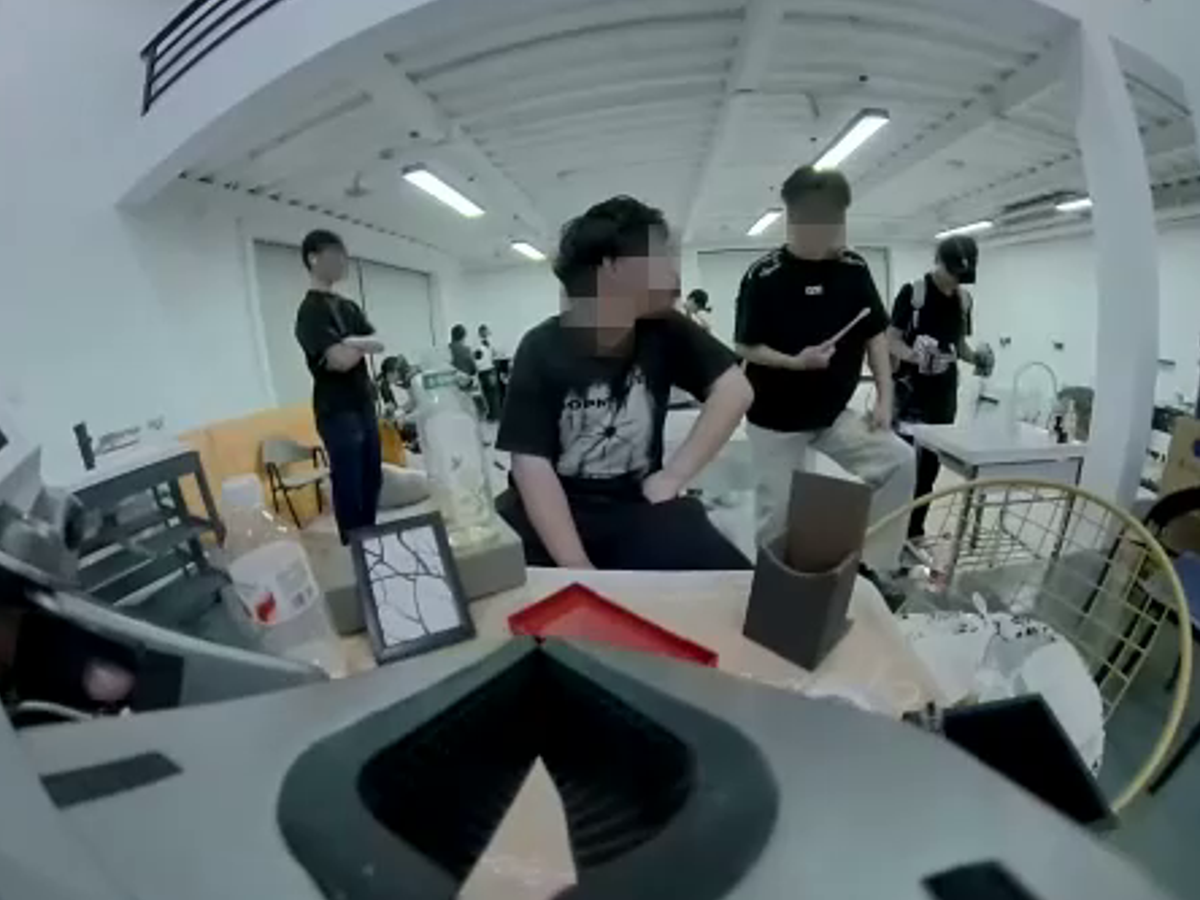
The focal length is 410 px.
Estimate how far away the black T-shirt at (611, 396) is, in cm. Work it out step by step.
Physical span ≈ 35.6 cm
Edges: (529, 336), (660, 431)
Span in the image = √((660 - 529)² + (431 - 336)²) = 162 px
Distance from the camera = focal length × physical span / span in the image = 410 × 35.6 / 162 = 90.1 cm
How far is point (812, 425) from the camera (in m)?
1.265
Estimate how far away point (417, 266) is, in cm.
447.2
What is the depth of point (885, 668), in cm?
26.6
